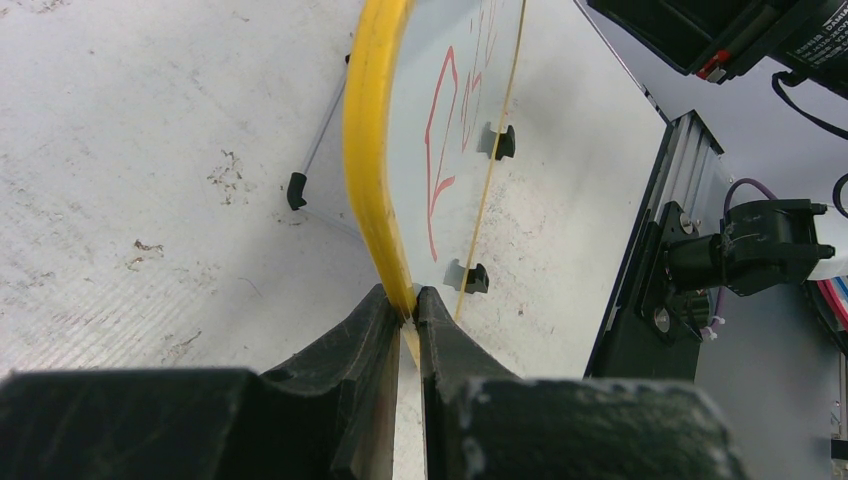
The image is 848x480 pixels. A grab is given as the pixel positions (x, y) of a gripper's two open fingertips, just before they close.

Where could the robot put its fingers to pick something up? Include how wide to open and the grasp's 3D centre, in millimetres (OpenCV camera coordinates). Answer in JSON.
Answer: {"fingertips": [[466, 254], [480, 306]], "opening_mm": 45, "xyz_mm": [44, 30, 366]}

